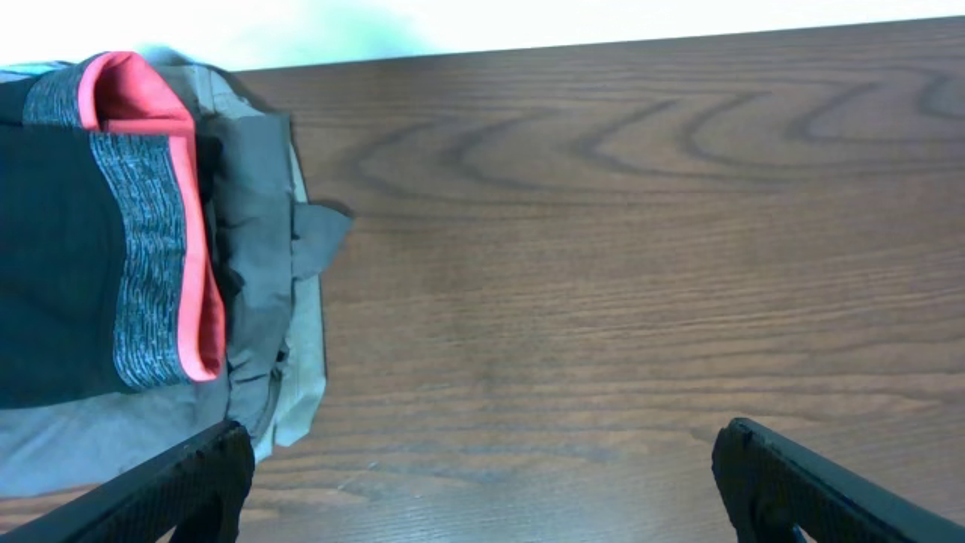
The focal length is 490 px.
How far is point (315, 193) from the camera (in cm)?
39.1
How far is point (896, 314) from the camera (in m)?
0.401
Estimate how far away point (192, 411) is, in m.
0.291
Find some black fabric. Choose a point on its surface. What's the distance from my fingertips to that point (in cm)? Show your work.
Where the fingertips would meet: at (482, 445), depth ≈ 9.5 cm
Black fabric: at (62, 227), depth ≈ 27.2 cm
Ahead = object depth - fingertip depth = 27.2 - 9.5 = 17.7 cm
Right of the fingertips ≈ -23.8 cm
Down from the fingertips ≈ -5.9 cm
Total distance = sqrt(ahead^2 + right^2 + down^2) = sqrt(17.7^2 + (-23.8)^2 + (-5.9)^2) = 30.2 cm
